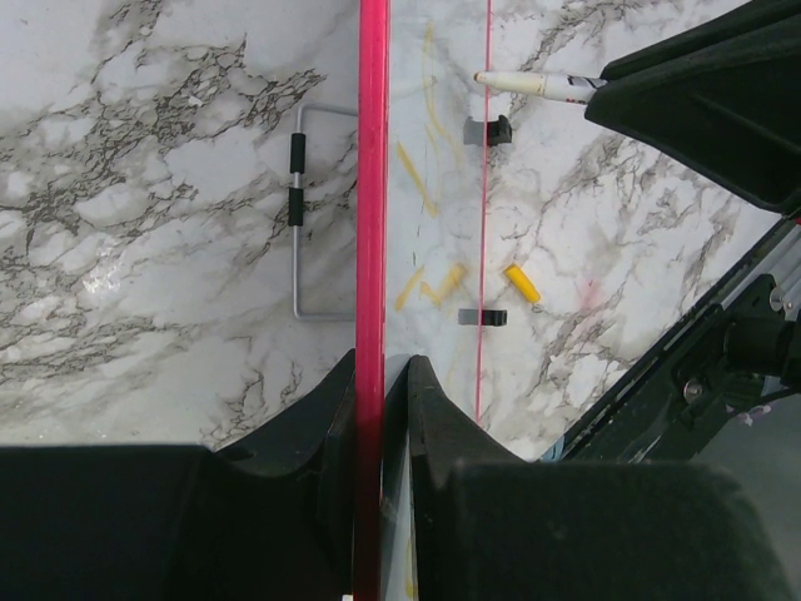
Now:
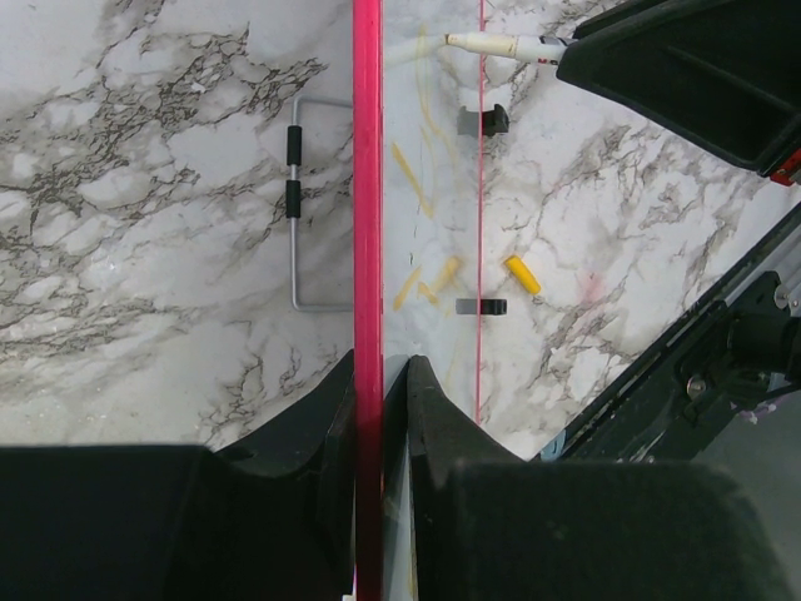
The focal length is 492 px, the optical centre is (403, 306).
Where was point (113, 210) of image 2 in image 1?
[110, 228]
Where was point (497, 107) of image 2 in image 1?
[501, 118]
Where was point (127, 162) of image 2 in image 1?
[123, 178]
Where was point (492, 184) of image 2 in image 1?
[492, 193]
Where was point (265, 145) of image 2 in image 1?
[264, 159]
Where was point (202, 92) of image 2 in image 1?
[199, 105]
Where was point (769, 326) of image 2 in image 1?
[764, 330]
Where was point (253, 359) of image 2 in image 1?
[254, 375]
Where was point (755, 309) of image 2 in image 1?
[751, 313]
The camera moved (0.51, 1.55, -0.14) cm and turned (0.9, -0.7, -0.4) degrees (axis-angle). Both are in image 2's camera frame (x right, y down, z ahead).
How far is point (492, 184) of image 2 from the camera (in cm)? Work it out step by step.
Same point in image 1: (492, 193)
Lens distortion: small
With the camera's turn undone = (492, 193) rotated by (-0.9, 0.7, 0.4) degrees = (499, 202)
Shift in y = 202 - 184 = 18 px
Pixels from centre = 202 - 306 = -104 px
Depth = (focal length · move down - pixels from centre · move ahead) / shift = (492 · 1.55 - (-104) · (-0.14)) / 18 = (762.6 - 14.56) / 18 = 748.04 / 18 = 41.6 cm
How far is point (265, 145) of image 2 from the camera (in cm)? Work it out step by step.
Same point in image 1: (264, 159)
Lens distortion: small
With the camera's turn undone = (264, 159) rotated by (-0.9, 0.7, 0.4) degrees = (272, 167)
Shift in y = 167 - 145 = 22 px
Pixels from centre = 167 - 306 = -139 px
Depth = (focal length · move down - pixels from centre · move ahead) / shift = (492 · 1.55 - (-139) · (-0.14)) / 22 = (762.6 - 19.46) / 22 = 743.14 / 22 = 33.8 cm
